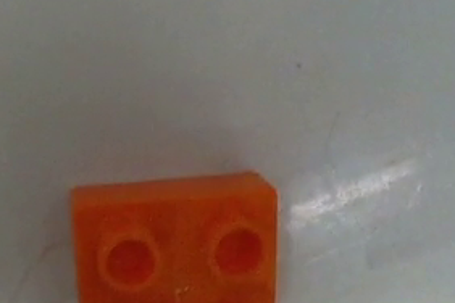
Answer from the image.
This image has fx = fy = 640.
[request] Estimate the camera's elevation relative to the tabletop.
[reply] 3.8 inches
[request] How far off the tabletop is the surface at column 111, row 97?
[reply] 0.0 inches
